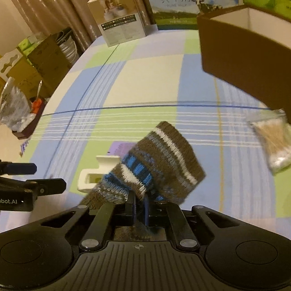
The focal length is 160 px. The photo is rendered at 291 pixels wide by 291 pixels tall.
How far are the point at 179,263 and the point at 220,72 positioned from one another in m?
0.309

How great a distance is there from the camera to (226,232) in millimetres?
59

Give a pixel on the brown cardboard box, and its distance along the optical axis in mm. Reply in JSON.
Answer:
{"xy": [251, 60], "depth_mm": 190}

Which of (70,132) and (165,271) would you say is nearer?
(165,271)

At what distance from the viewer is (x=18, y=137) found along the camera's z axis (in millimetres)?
848

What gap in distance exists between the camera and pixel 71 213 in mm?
78

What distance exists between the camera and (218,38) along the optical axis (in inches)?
8.30

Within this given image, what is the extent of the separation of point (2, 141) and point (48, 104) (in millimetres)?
997

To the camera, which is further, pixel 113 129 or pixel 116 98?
pixel 116 98

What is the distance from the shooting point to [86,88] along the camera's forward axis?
0.379m

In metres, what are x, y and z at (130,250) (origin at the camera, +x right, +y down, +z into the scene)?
(-0.005, 0.038, 0.052)

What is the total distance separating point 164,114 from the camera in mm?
269

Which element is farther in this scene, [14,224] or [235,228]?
[14,224]

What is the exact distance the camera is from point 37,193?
13.7 centimetres

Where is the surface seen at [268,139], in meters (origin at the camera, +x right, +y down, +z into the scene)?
(0.165, -0.011, 0.181)

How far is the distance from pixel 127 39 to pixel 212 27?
1.154ft

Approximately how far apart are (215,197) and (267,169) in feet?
0.272

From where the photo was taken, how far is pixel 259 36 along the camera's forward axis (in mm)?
148
